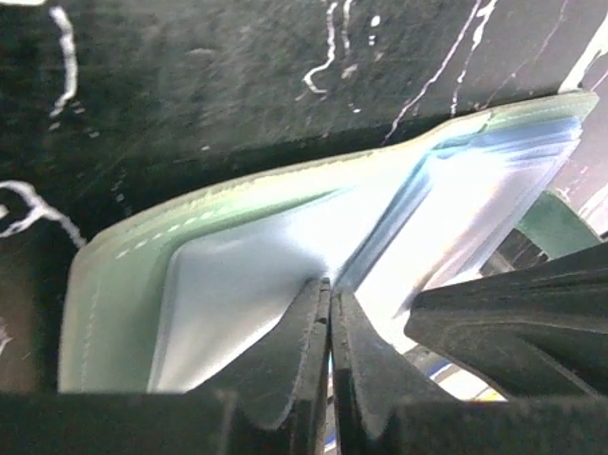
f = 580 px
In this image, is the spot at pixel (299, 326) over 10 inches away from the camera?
No.
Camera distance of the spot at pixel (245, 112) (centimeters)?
Somewhere near 8.8 centimeters.
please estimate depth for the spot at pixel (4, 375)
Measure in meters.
It's 0.102 meters away.
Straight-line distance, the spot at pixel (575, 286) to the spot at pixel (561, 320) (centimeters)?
It's about 1.2 centimeters.
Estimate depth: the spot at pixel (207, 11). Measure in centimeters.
It's about 7.0 centimeters away.
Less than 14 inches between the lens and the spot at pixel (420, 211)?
Yes.
